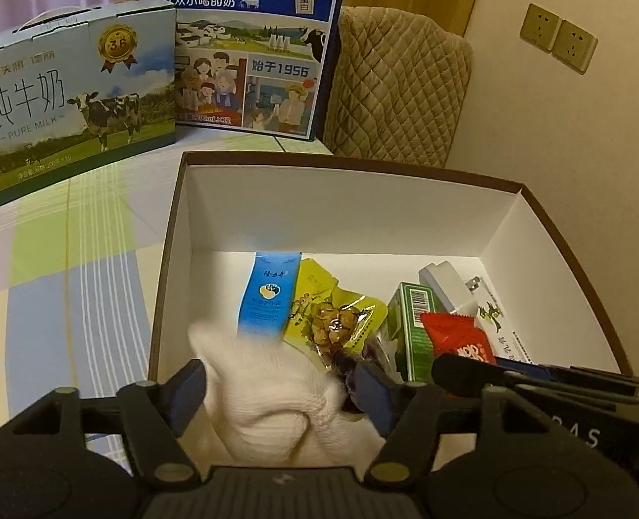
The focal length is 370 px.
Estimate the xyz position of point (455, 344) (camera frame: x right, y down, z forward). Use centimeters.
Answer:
(7.1, 4.3, 18.0)

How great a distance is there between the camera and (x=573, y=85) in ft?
1.811

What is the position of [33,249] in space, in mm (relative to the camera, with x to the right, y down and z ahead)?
(-302, -15, 307)

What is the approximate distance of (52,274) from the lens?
0.969ft

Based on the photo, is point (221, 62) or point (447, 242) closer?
point (447, 242)

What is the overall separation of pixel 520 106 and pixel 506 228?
484 millimetres

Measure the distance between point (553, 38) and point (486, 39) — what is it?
17.4 centimetres

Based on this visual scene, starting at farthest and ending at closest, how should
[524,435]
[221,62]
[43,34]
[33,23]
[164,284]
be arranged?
[221,62]
[33,23]
[43,34]
[164,284]
[524,435]

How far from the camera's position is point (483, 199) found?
356 mm

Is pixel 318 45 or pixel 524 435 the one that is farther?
pixel 318 45

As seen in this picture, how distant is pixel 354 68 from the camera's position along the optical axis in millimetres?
585

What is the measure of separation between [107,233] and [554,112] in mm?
817

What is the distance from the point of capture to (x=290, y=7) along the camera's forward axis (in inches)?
14.99

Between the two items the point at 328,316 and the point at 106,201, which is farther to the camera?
the point at 106,201

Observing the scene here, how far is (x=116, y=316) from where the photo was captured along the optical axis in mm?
286

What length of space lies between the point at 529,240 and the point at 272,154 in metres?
0.272

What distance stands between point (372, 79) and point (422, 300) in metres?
0.486

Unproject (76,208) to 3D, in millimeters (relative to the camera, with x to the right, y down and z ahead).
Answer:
(-278, -63, 357)

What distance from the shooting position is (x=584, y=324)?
26.5 centimetres

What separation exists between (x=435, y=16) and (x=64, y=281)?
2.671ft

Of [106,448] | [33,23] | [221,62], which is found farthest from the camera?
[221,62]

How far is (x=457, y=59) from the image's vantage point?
690mm

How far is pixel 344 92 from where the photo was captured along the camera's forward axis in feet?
1.991
